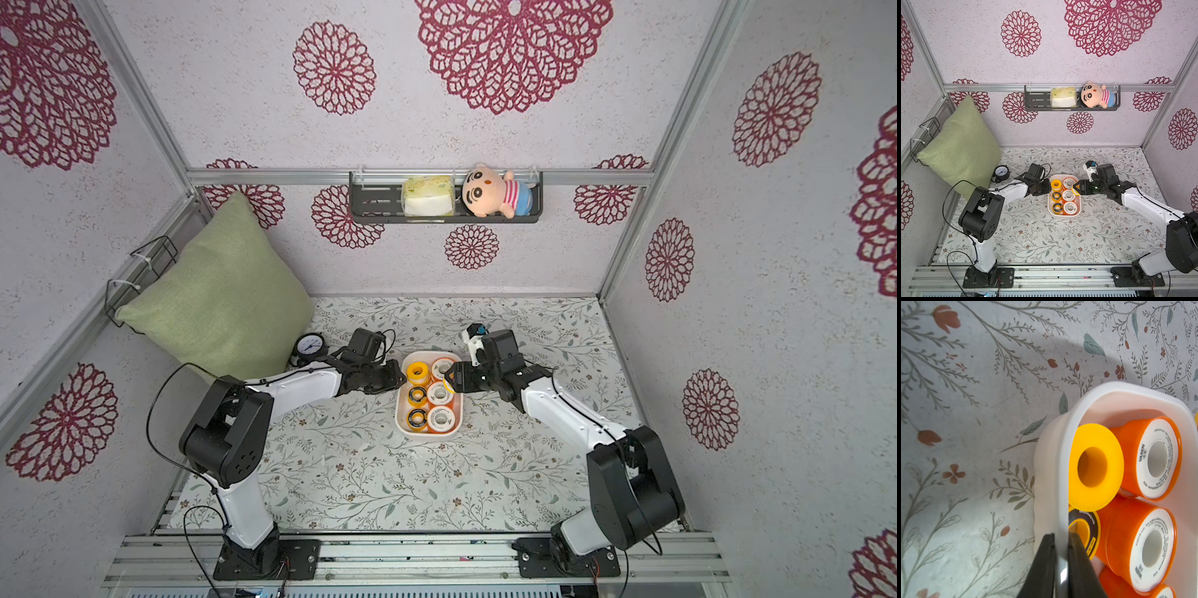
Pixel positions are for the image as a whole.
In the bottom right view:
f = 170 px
Q: Sideways and up-down adjustment to point the claw at the storage box seen at <1121, 389>? A rough figure will do. Reply in plain English.
A: Move 4 centimetres to the right and 7 centimetres up to align with the storage box seen at <1121, 389>.
Q: How far does the arm still need to advance before the fingertips are even with the storage box seen at <1121, 389>? A rough figure will do. Reply in plain English.
A: Around 5 centimetres forward.
